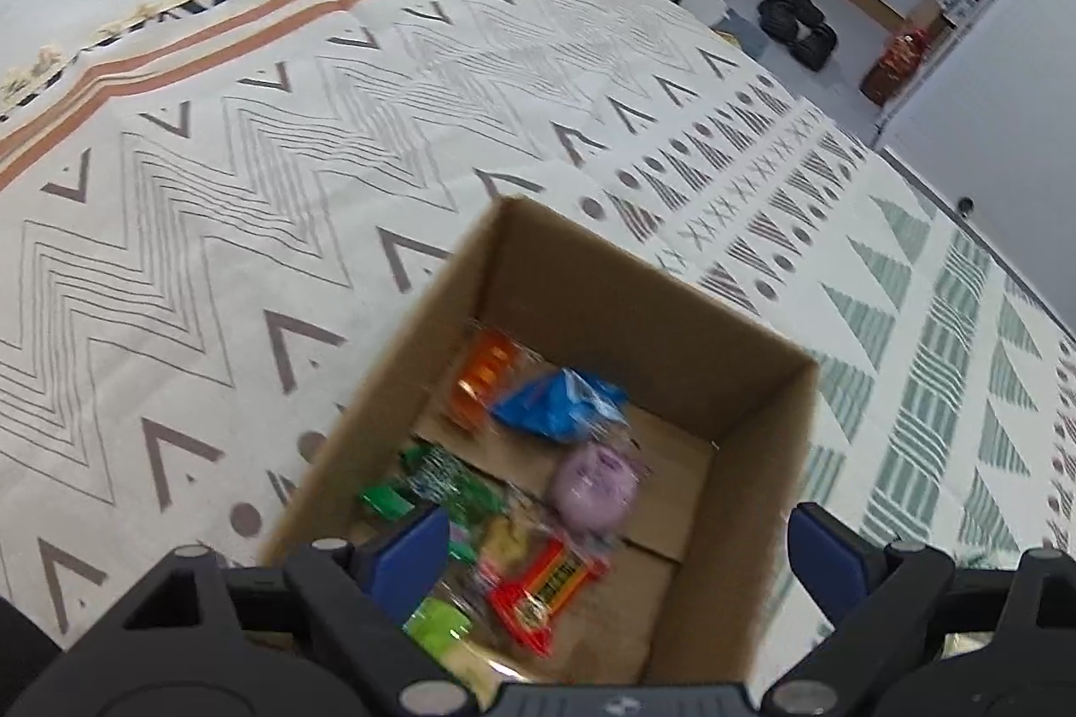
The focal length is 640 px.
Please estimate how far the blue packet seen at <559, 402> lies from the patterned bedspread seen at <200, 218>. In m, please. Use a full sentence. As the crow flies, the blue packet seen at <559, 402> to the patterned bedspread seen at <200, 218> is 0.220 metres.
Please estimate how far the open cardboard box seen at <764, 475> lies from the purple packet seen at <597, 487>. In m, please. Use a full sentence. As the crow flies, the open cardboard box seen at <764, 475> to the purple packet seen at <597, 487> is 0.069 metres.
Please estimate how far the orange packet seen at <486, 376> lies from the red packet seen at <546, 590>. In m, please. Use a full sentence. As the crow flies, the orange packet seen at <486, 376> to the red packet seen at <546, 590> is 0.094 metres.
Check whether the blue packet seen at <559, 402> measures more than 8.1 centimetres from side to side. No
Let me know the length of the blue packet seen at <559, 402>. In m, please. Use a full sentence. At full length, the blue packet seen at <559, 402> measures close to 0.054 metres.
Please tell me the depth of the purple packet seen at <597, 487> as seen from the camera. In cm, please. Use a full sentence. The depth of the purple packet seen at <597, 487> is 25.9 centimetres.
